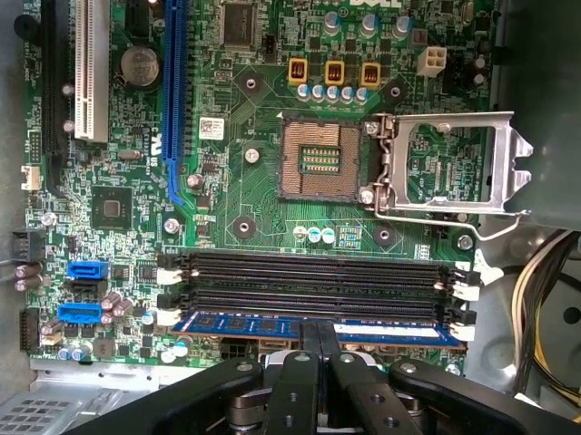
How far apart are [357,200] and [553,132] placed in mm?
89

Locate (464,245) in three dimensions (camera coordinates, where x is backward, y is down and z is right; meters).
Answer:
(-0.191, 0.013, 0.093)

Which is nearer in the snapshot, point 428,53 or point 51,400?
point 428,53

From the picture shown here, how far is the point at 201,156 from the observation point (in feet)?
0.624

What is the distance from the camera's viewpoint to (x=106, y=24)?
181 mm

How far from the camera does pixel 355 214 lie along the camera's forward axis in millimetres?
192

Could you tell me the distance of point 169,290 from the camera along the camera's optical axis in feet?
0.596

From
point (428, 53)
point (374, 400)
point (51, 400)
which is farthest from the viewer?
point (51, 400)

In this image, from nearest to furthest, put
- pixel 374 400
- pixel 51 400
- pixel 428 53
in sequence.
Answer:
pixel 374 400
pixel 428 53
pixel 51 400

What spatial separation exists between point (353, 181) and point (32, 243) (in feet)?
0.563

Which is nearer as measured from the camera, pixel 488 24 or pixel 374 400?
pixel 374 400

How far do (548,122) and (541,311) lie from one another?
0.368 feet

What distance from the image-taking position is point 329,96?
7.07 inches

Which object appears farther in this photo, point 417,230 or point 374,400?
point 417,230

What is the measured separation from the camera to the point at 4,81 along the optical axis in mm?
180

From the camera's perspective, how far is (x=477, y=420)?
0.088 meters

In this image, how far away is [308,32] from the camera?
0.184m

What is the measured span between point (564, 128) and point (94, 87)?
8.32 inches

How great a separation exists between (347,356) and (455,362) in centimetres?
11.3

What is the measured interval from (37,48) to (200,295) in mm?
156

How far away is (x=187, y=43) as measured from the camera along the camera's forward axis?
18.5cm

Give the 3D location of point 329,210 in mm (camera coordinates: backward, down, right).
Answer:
(-192, -6, 21)

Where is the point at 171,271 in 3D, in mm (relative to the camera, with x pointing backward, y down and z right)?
(-177, 25, -59)
